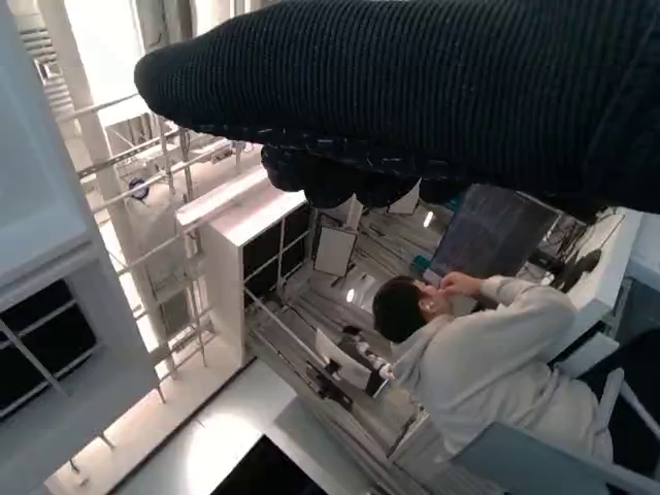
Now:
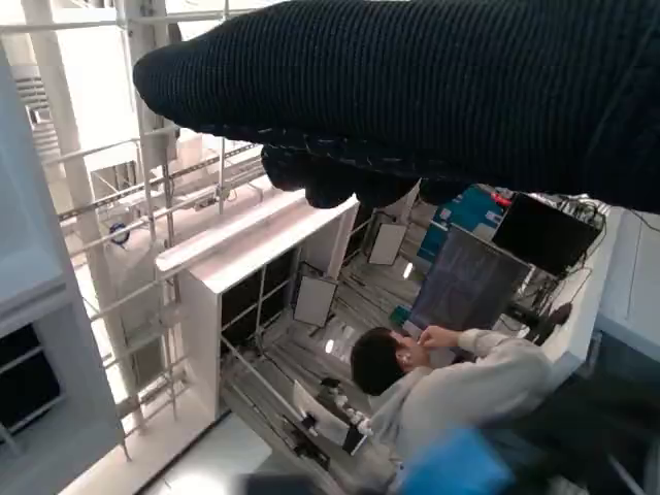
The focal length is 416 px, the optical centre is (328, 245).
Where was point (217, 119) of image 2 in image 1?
on the gripper
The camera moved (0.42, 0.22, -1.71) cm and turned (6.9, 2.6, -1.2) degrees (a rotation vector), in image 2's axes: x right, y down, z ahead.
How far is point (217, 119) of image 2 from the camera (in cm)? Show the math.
In image 1: it moves with the camera, so can't triangulate
Depth ≈ 8.1 cm
